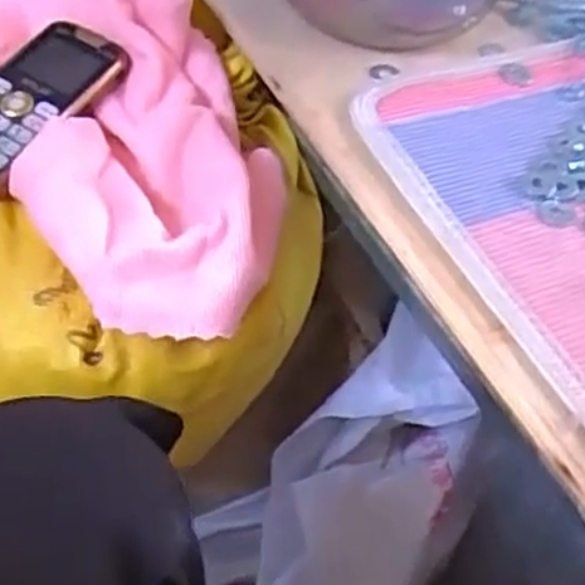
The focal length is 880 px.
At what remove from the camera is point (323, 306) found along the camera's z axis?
643 mm

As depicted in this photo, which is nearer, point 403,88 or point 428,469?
point 403,88

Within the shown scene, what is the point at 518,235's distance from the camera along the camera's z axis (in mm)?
425

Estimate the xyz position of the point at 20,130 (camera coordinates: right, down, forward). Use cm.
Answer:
(-15.4, -9.2, 50.6)

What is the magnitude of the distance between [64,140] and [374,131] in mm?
177

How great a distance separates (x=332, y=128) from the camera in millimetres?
476

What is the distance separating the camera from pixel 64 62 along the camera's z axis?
0.538 metres

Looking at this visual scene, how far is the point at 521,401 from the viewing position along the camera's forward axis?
37.7 cm

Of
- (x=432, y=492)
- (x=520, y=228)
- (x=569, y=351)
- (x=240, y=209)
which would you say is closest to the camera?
(x=569, y=351)

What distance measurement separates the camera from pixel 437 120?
0.480m

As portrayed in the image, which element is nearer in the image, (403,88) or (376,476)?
(403,88)

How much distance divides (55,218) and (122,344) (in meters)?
0.078

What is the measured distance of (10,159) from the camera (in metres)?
0.499

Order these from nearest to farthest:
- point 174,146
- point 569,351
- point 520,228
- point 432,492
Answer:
point 569,351 → point 520,228 → point 174,146 → point 432,492

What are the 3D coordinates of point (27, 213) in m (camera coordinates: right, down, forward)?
(-0.145, -0.044, 0.493)

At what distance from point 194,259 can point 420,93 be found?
0.523 feet

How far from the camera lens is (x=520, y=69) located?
20.65 inches

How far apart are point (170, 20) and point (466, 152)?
0.672 feet

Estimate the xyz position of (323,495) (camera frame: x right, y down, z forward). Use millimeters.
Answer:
(23, 144, 636)

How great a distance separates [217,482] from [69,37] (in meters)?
0.330

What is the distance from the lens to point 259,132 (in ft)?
1.955

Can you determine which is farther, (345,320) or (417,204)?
(345,320)

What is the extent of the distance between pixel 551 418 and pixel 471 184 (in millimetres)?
138
